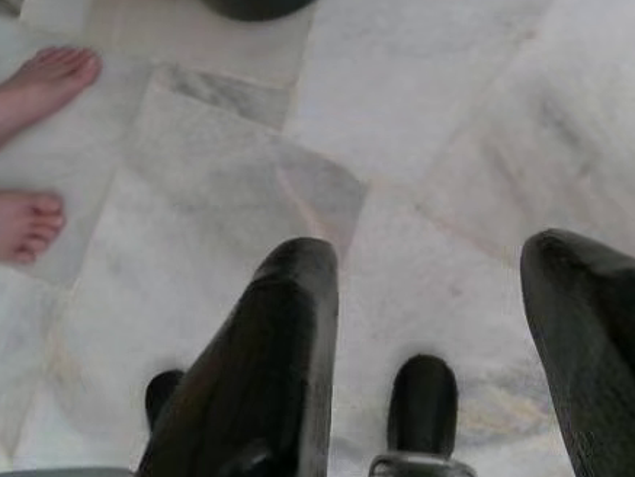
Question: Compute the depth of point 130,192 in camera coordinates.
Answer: 75.9 cm

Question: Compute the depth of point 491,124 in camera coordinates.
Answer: 66.3 cm

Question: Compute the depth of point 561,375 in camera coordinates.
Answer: 8.4 cm

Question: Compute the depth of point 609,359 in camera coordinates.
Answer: 6.5 cm

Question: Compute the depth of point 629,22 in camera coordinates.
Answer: 64.5 cm

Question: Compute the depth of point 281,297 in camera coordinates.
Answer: 7.1 cm

